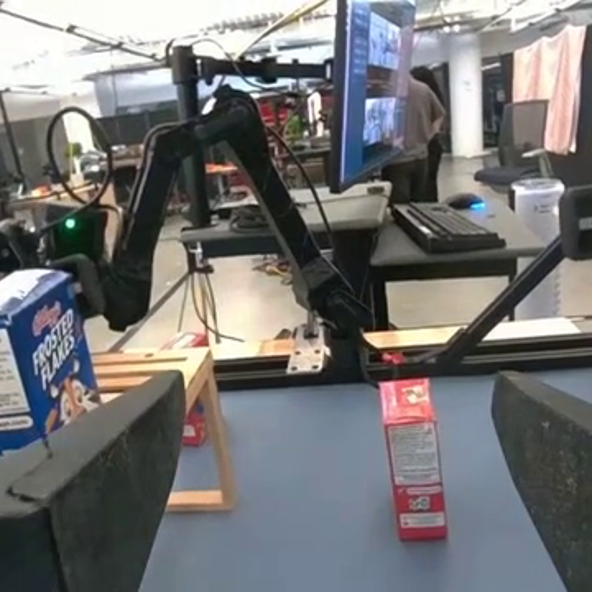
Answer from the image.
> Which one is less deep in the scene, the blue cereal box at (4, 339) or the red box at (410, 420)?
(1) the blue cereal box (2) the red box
(1)
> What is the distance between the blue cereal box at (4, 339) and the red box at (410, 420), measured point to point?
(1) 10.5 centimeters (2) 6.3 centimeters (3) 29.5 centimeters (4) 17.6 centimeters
(3)
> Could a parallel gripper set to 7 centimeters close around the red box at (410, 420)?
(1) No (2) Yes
(2)
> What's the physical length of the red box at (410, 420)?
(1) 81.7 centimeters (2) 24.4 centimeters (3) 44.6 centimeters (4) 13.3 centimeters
(4)
